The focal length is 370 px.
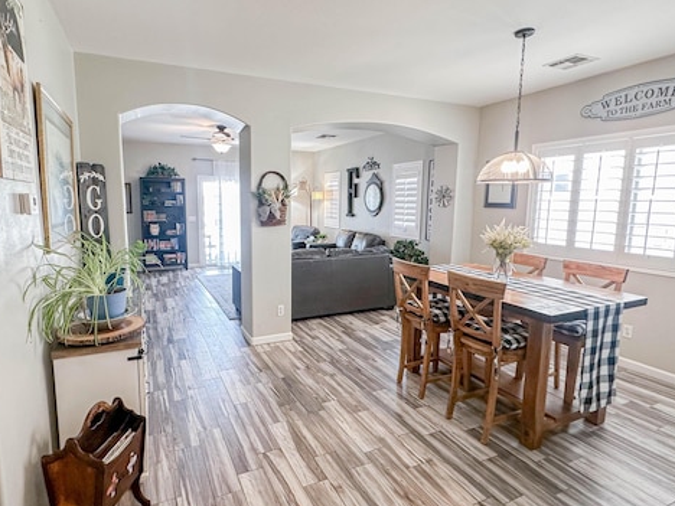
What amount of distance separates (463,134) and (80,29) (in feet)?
14.1

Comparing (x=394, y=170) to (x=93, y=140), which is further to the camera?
(x=394, y=170)

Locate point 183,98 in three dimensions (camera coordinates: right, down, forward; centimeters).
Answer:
(-142, -141, 325)

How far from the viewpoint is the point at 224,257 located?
27.3 feet

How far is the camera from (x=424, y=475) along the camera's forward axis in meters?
2.18

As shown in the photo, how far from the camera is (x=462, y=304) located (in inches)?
105

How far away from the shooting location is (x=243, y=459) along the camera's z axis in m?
2.20

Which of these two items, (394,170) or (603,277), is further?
(394,170)

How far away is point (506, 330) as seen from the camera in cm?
266

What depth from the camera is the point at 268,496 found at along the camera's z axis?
1935 millimetres

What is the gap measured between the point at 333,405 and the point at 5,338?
2.15 meters

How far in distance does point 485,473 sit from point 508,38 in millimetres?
3006

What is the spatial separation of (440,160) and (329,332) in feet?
9.21

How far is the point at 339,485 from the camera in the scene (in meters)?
2.05

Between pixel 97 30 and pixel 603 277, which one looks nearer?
pixel 97 30

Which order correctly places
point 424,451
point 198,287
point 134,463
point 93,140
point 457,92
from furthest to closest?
point 198,287 → point 457,92 → point 93,140 → point 424,451 → point 134,463

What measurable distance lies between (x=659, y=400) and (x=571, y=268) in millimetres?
1169

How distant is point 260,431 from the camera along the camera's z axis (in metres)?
2.47

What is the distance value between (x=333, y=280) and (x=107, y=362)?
3.24 meters

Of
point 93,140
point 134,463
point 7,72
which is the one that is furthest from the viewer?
point 93,140

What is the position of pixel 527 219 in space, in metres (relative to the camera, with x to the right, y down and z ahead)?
(2.16, -0.39, 4.55)

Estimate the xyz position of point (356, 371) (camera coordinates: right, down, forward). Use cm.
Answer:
(15, 107, 341)

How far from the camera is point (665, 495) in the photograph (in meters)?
2.18
